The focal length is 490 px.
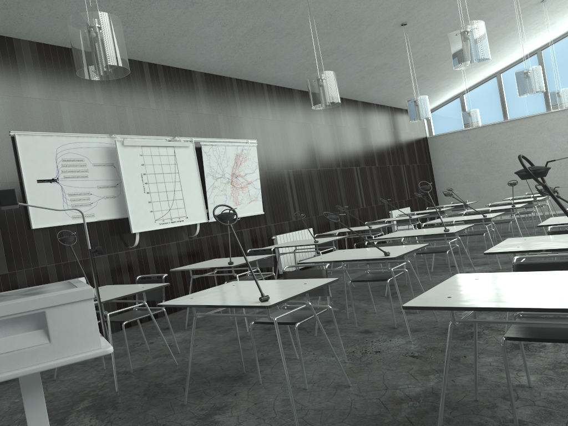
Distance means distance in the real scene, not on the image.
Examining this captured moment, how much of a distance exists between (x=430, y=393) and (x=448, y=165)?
39.1 feet

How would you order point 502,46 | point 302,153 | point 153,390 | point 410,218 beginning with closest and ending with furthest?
point 153,390 → point 410,218 → point 302,153 → point 502,46

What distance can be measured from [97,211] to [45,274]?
35.3 inches

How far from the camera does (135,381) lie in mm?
3705

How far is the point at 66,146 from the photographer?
5330 millimetres

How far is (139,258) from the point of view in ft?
19.4

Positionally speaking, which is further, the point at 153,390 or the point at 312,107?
the point at 312,107

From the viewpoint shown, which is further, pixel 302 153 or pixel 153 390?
pixel 302 153

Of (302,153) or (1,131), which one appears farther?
(302,153)

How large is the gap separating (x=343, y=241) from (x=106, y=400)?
676 centimetres

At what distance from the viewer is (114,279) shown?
5.62m

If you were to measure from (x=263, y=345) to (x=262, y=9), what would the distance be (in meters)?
4.33

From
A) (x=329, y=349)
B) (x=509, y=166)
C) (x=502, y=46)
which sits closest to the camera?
(x=329, y=349)

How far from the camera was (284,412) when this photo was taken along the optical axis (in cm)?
277

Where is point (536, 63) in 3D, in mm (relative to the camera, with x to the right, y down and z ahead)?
(6413, -3794, 12485)

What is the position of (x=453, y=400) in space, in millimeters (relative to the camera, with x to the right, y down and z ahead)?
(899, 993, 2608)

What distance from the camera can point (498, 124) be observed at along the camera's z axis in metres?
12.9

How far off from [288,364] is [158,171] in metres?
3.31

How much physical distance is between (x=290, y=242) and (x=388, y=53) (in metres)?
4.59

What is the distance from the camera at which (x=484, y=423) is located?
7.60ft

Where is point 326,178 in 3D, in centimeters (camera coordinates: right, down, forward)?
(83, -67, 950)

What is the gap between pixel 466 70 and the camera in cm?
1187

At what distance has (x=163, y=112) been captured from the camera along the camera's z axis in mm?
6530
